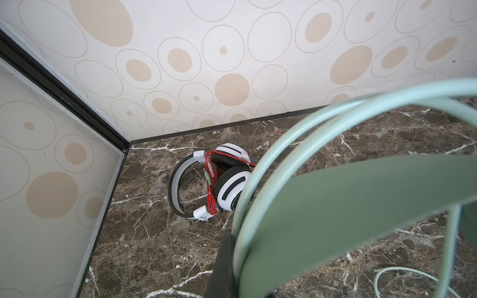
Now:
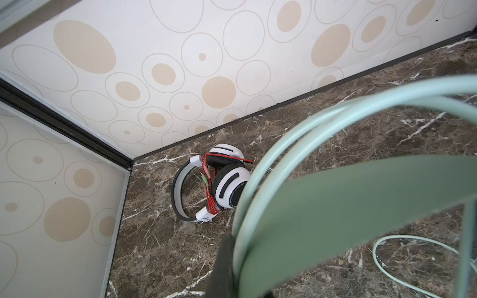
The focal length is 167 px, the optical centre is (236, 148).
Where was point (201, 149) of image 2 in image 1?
[204, 144]
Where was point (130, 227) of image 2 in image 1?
[119, 213]
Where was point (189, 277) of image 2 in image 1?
[177, 276]
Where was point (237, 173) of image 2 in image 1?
[243, 177]
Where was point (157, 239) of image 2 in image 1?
[147, 230]
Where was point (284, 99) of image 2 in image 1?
[294, 109]
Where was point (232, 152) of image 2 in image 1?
[241, 154]
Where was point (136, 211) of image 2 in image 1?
[127, 197]
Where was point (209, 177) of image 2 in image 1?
[212, 176]
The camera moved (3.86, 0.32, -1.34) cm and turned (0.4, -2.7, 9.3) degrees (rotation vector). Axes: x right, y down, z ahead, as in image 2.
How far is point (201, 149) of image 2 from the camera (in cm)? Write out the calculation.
In image 1: (204, 144)
Lens distortion: small
Without the rotation = (204, 144) rotated by (-0.4, 2.7, -9.3) degrees = (212, 150)
Parallax in x = 212 - 201 = 11 px
Pixels from centre = 212 - 236 = -24 px
Depth = (focal length * move right - pixels from centre * move ahead) / parallax = (167 * 3.86 - (-24) * (-1.34)) / 11 = (644.62 - 32.16) / 11 = 612.46 / 11 = 55.7 cm
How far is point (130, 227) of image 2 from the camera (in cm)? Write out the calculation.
In image 1: (119, 213)
Lens distortion: small, but non-square pixels can throw off triangulation
Estimated depth ≈ 48.4 cm
